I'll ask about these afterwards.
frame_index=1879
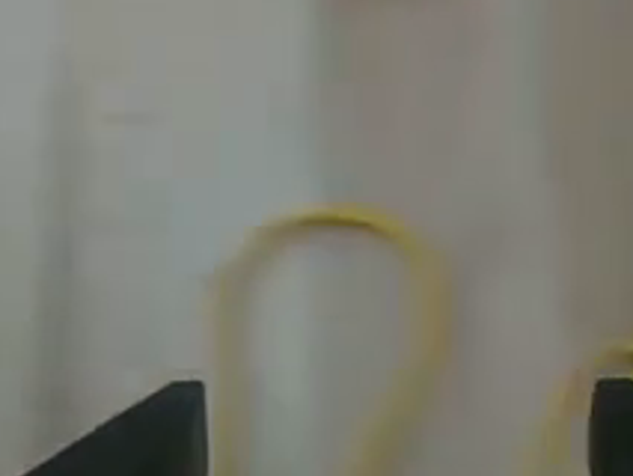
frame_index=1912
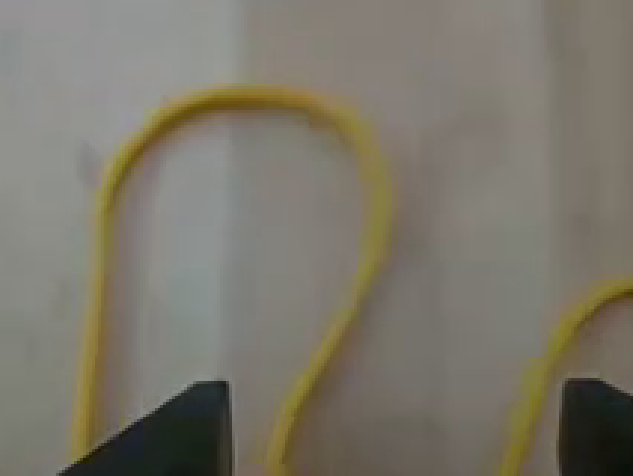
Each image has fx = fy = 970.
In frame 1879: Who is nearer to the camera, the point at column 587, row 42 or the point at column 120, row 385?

The point at column 120, row 385 is nearer the lens.

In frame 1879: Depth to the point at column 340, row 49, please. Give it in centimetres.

18.1 centimeters from the camera.

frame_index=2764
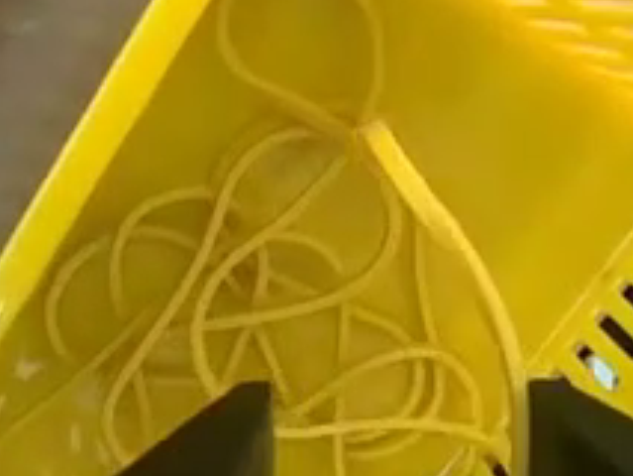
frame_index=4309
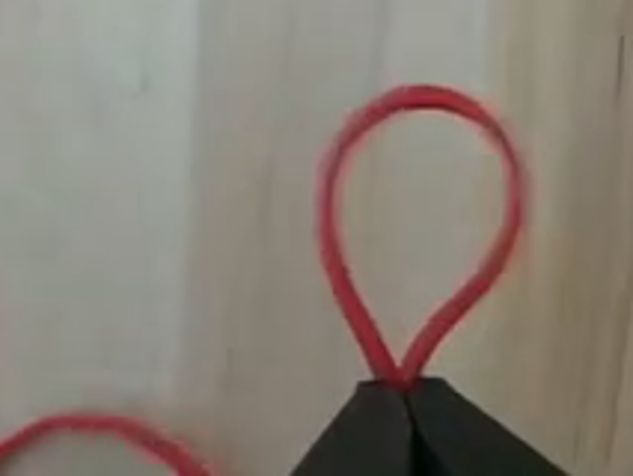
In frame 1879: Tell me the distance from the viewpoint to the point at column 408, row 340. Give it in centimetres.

Somewhere near 16.8 centimeters.

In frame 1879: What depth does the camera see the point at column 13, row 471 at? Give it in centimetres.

Roughly 15.5 centimeters.

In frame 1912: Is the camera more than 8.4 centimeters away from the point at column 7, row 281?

yes

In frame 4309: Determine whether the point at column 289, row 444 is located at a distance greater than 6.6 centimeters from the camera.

yes

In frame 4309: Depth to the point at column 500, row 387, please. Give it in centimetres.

14.4 centimeters.

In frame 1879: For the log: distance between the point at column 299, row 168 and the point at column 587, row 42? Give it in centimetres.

Around 6.3 centimeters, point to point.

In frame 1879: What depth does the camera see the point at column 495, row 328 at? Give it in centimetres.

Somewhere near 17.1 centimeters.

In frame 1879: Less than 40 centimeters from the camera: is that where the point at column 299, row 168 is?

yes

